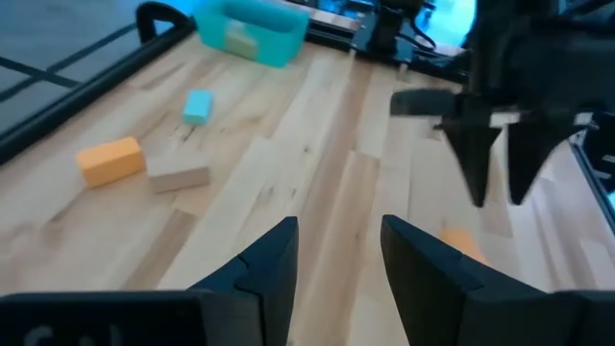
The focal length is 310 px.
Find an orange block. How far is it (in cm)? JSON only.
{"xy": [113, 160], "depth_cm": 33.3}
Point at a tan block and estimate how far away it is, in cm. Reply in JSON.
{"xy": [178, 171], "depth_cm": 33.6}
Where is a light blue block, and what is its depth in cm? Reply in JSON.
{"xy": [197, 107], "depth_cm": 43.4}
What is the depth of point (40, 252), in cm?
28.3
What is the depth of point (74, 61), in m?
1.919
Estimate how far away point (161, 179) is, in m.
0.335
